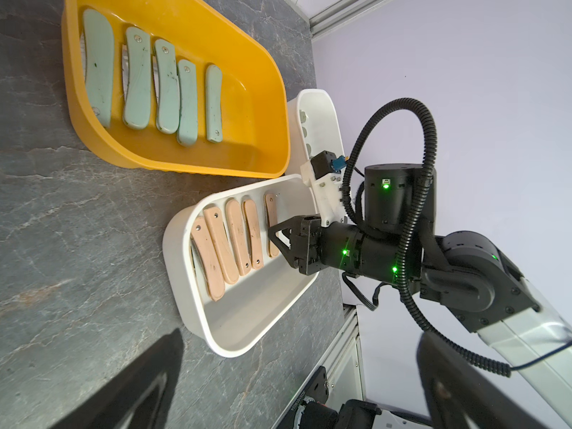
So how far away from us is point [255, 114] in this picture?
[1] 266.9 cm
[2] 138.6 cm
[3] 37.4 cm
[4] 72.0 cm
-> 3
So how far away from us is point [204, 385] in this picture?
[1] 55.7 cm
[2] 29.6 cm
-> 2
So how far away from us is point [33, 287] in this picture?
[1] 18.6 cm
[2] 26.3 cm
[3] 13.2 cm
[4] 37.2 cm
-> 1
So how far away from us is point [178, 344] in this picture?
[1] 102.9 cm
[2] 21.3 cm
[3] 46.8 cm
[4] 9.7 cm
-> 4
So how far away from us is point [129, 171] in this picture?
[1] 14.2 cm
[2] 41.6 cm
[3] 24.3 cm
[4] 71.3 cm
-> 3
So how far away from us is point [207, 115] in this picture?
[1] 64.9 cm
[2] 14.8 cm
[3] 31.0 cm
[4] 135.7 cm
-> 3
